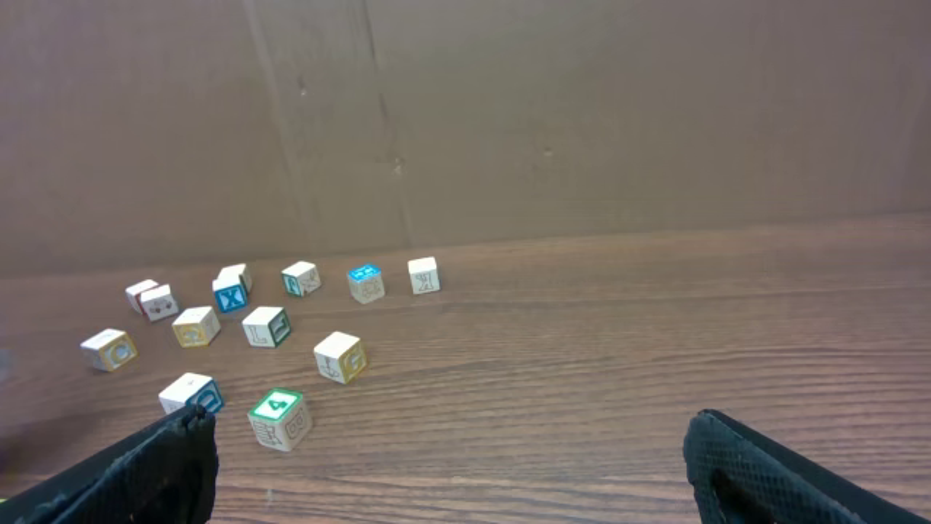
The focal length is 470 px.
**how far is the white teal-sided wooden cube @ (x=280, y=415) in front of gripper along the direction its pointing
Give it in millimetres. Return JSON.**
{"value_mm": 186}

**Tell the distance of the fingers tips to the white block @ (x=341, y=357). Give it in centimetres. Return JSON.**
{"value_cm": 31.9}

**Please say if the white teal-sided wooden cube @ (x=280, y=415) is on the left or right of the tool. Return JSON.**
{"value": "left"}

